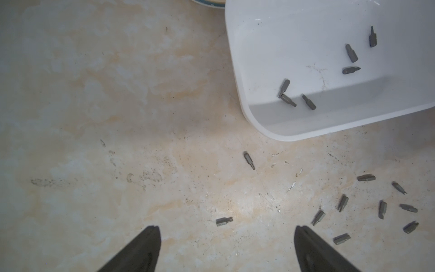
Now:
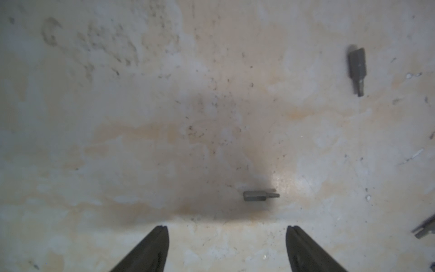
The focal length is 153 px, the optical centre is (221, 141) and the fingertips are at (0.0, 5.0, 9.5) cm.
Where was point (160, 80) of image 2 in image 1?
[171, 184]
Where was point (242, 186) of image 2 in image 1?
[215, 219]
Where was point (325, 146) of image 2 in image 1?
[248, 192]
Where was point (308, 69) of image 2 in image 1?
[229, 164]
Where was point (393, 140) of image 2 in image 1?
[279, 181]
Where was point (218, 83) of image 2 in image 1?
[194, 179]
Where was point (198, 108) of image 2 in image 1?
[188, 190]
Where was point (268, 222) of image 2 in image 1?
[232, 234]
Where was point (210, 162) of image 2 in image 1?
[197, 211]
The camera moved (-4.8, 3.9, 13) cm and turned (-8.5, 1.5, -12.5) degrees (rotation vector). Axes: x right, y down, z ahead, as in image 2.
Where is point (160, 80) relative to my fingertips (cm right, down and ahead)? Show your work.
In image 1: (171, 184)
Lens distortion: small, but non-square pixels can throw off triangulation
Depth by eye ≈ 8.6 cm
Right of the camera ≈ -3.4 cm
Down from the camera ≈ -3.2 cm
Offset = (right, down, depth) - fingertips = (-3.4, -3.2, 8.6) - (0.0, 5.0, 9.5) = (-3.4, -8.2, -0.9) cm
Would the fingertips close on that exact spot? no
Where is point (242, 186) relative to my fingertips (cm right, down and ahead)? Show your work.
In image 1: (215, 219)
Lens distortion: small
Without the rotation = (215, 219) rotated by (8.5, -1.5, 12.5) degrees = (198, 189)
Shift in x = 198 - 242 = -44 px
Pixels from centre = 198 - 221 = -23 px
Depth = (focal length · move right - pixels from centre · move ahead) / shift = (153 · (-4.8) - (-23) · 13) / (-44) = (-734.4 - (-299)) / (-44) = -435.4 / (-44) = 9.9 cm
Right of the camera ≈ 1.4 cm
Down from the camera ≈ 2.7 cm
Offset = (right, down, depth) - fingertips = (1.4, 2.7, 9.9) - (0.0, 5.0, 9.5) = (1.4, -2.3, 0.4) cm
Would the fingertips close on that exact spot? no
